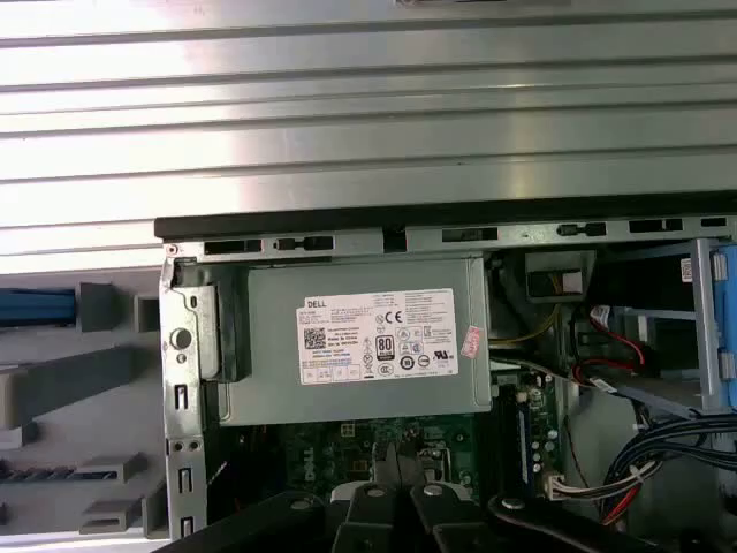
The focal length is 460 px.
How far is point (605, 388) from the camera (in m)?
0.29
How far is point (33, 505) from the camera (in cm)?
36.1
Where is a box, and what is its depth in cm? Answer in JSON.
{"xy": [358, 339], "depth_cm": 22.2}
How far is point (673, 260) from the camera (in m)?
0.25
